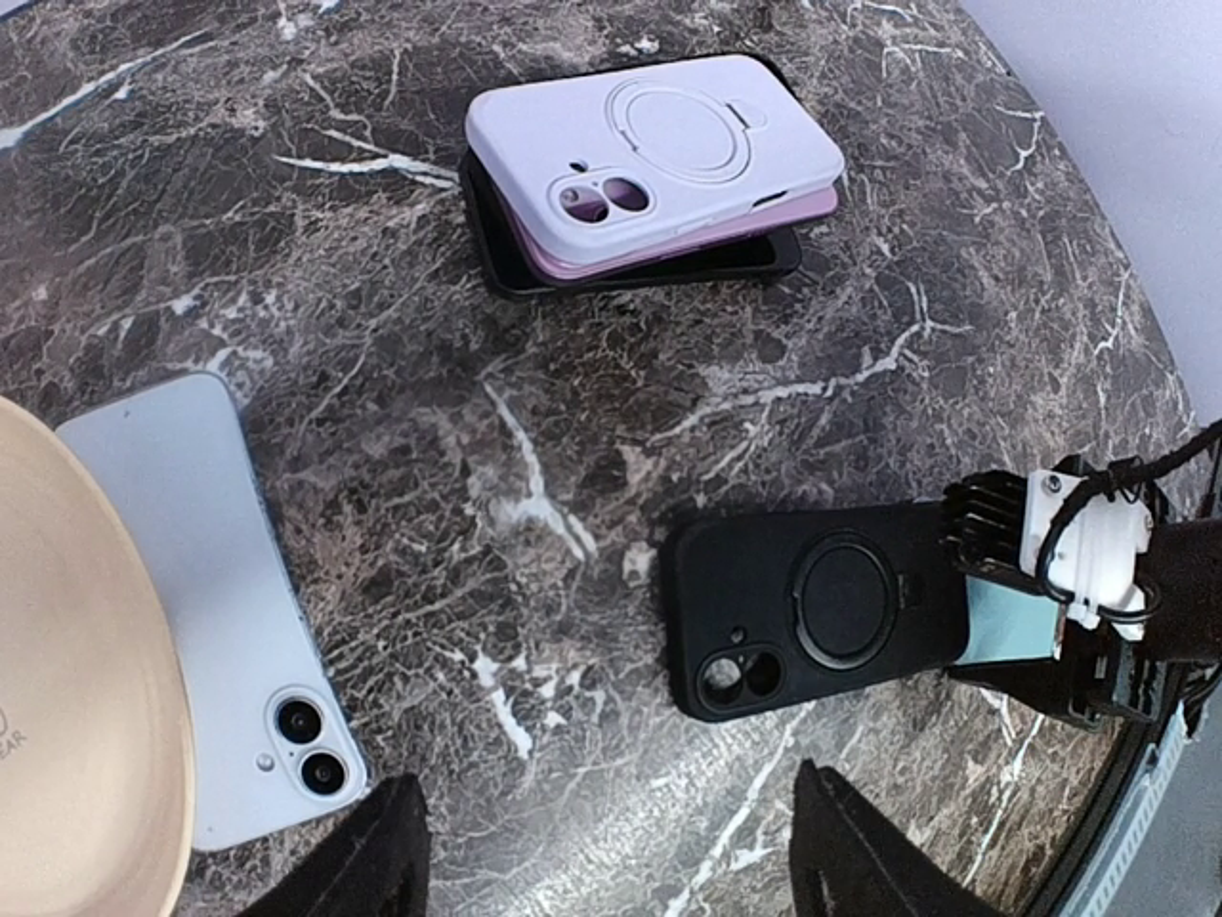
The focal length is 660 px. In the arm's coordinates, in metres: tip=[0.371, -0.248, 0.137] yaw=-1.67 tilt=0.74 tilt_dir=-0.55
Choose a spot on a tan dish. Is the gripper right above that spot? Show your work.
Tan dish: at (96, 725)
Spot straight below the gripper: (471, 709)
Gap right in the picture ≈ -0.125 m
Gap up in the picture ≈ -0.009 m
Picture right, in the arm's axes = (cos(yaw), sin(yaw)) = (cos(-1.67), sin(-1.67)) = (-0.099, -0.995)
Picture up, in the arm's axes = (-sin(yaw), cos(yaw)) = (0.995, -0.099)
Move = gap right · picture right + gap up · picture up = -0.125 · (-0.099, -0.995) + (-0.009) · (0.995, -0.099) = (0.003, 0.125) m
Goal = tip + move = (0.371, -0.248) + (0.003, 0.125) = (0.374, -0.123) m
Length of the move = √(0.003² + 0.125²) = 0.125 m
Lined up (within 0.02 m)? 0.125 ≥ 0.02, so no
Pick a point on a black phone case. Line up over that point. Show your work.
Black phone case: at (837, 600)
Spot straight below the gripper: (471, 709)
Gap right in the picture ≈ 0.142 m
Gap up in the picture ≈ 0.033 m
Picture right, in the arm's axes = (cos(yaw), sin(yaw)) = (cos(-1.67), sin(-1.67)) = (-0.099, -0.995)
Picture up, in the arm's axes = (-sin(yaw), cos(yaw)) = (0.995, -0.099)
Move = gap right · picture right + gap up · picture up = 0.142 · (-0.099, -0.995) + 0.033 · (0.995, -0.099) = (0.019, -0.145) m
Goal = tip + move = (0.371, -0.248) + (0.019, -0.145) = (0.390, -0.393) m
Length of the move = √(0.019² + (-0.145)²) = 0.146 m
Lined up before the move (within 0.02 m)? 0.146 ≥ 0.02, so no
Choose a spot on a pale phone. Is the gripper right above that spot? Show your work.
Pale phone: at (277, 755)
Spot straight below the gripper: (471, 709)
Gap right in the picture ≈ -0.063 m
Gap up in the picture ≈ -0.014 m
Picture right, in the arm's axes = (cos(yaw), sin(yaw)) = (cos(-1.67), sin(-1.67)) = (-0.099, -0.995)
Picture up, in the arm's axes = (-sin(yaw), cos(yaw)) = (0.995, -0.099)
Move = gap right · picture right + gap up · picture up = -0.063 · (-0.099, -0.995) + (-0.014) · (0.995, -0.099) = (-0.008, 0.064) m
Goal = tip + move = (0.371, -0.248) + (-0.008, 0.064) = (0.363, -0.184) m
Length of the move = √((-0.008)² + 0.064²) = 0.064 m
Lined up (within 0.02 m)? 0.064 ≥ 0.02, so no
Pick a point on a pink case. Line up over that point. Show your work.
Pink case: at (812, 205)
Spot straight below the gripper: (471, 709)
Gap right in the picture ≈ 0.125 m
Gap up in the picture ≈ 0.189 m
Picture right, in the arm's axes = (cos(yaw), sin(yaw)) = (cos(-1.67), sin(-1.67)) = (-0.099, -0.995)
Picture up, in the arm's axes = (-sin(yaw), cos(yaw)) = (0.995, -0.099)
Move = gap right · picture right + gap up · picture up = 0.125 · (-0.099, -0.995) + 0.189 · (0.995, -0.099) = (0.176, -0.143) m
Goal = tip + move = (0.371, -0.248) + (0.176, -0.143) = (0.547, -0.391) m
Length of the move = √(0.176² + (-0.143)²) = 0.227 m
Lined up before the move (within 0.02 m)? 0.227 ≥ 0.02, so no
